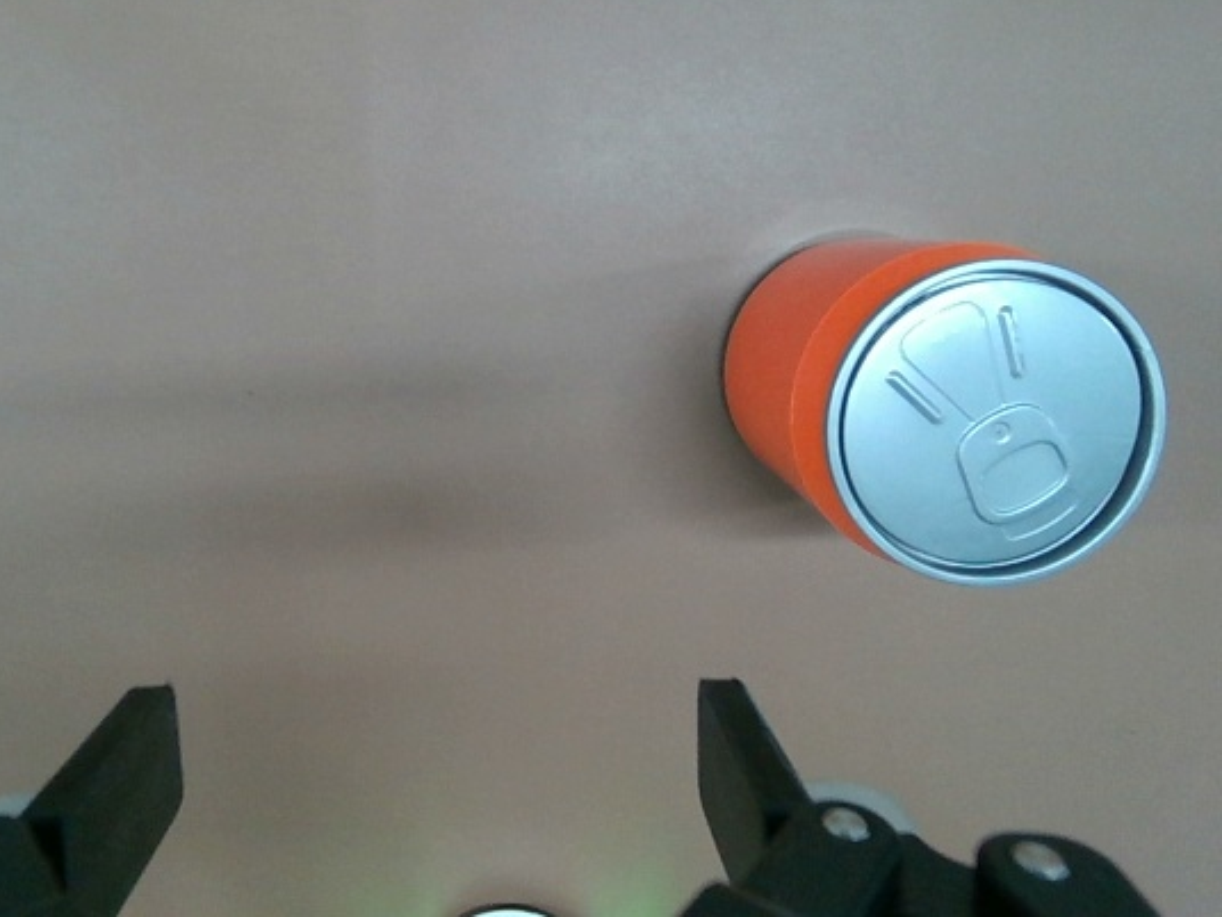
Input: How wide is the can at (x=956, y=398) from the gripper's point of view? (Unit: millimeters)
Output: Roughly 170 millimeters.
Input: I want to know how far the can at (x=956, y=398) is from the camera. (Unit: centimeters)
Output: The can at (x=956, y=398) sits about 42.9 centimeters away.
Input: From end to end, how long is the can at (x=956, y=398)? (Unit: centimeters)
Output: Somewhere around 23.9 centimeters.
